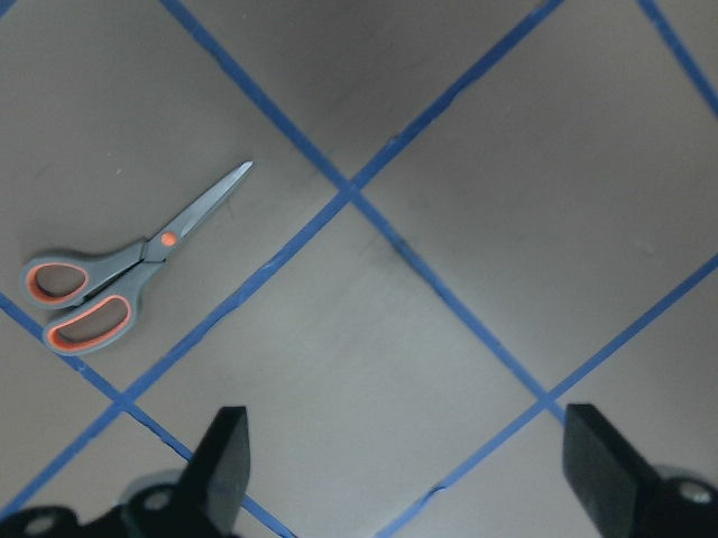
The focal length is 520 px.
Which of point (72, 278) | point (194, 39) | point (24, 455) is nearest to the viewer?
point (194, 39)

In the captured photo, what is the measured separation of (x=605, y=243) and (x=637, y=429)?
15.8 centimetres

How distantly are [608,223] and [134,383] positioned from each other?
0.366 meters

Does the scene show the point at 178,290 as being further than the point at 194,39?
Yes

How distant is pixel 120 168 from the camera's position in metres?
0.348

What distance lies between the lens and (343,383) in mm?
390

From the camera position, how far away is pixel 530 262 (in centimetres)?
38.2

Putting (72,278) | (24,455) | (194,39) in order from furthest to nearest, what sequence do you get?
(24,455), (72,278), (194,39)

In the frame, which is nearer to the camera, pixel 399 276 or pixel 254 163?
pixel 254 163

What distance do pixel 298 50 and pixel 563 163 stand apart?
198 millimetres

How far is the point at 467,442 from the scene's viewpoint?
1.340 feet

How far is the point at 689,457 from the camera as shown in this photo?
426 millimetres

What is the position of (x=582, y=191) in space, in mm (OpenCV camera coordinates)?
(158, -55, 374)

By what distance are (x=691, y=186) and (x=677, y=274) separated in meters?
0.066

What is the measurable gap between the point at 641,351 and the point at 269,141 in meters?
0.322

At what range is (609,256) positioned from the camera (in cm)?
38.6

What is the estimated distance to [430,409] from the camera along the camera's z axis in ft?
1.312

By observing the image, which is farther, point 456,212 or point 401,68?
point 456,212

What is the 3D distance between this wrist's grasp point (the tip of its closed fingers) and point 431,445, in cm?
26.2

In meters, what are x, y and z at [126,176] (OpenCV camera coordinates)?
(-0.160, -0.061, 0.349)

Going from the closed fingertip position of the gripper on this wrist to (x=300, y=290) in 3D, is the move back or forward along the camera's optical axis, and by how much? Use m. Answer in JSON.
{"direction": "forward", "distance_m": 0.213}

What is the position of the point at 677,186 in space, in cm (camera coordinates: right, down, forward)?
(22.9, -5.9, 37.9)

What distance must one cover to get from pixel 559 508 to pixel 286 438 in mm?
232

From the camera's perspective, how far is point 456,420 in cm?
40.4

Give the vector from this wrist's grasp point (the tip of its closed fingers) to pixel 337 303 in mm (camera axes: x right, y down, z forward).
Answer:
(-31, -33, 217)

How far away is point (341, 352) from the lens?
0.385 m

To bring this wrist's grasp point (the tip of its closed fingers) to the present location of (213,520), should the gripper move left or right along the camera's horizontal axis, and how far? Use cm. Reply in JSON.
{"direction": "left", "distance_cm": 4.4}
